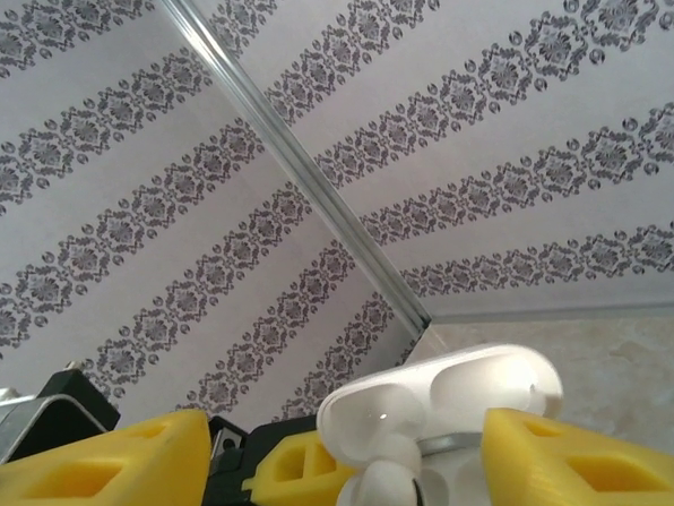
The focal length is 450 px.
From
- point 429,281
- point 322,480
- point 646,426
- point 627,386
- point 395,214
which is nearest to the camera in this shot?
point 322,480

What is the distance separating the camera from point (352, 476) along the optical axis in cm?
11.5

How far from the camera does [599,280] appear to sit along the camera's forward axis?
1.943 ft

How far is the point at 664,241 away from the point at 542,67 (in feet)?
0.813

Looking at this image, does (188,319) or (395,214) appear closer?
(188,319)

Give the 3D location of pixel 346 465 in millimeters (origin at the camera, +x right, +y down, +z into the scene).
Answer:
(3, 55, 113)

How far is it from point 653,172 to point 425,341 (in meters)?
0.457

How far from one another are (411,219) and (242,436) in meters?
0.610

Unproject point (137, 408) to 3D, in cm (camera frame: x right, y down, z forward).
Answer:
(-27.5, 21.4, 61.0)

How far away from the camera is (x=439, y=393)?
105mm

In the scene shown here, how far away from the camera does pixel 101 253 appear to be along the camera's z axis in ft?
2.015

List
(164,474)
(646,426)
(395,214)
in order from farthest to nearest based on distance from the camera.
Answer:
1. (395,214)
2. (646,426)
3. (164,474)

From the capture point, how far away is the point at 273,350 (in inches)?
28.96

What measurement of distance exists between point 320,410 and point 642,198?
0.521m

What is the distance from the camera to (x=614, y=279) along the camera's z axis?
0.577 meters

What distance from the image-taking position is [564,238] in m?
0.587

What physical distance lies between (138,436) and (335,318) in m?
0.741

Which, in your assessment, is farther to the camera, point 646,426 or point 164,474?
point 646,426

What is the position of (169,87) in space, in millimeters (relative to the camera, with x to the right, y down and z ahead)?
(-262, -258, 701)

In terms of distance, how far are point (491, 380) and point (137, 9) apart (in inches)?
31.09

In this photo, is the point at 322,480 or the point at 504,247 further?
the point at 504,247

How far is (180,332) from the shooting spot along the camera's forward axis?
65.8 cm

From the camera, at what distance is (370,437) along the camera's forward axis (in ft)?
0.371
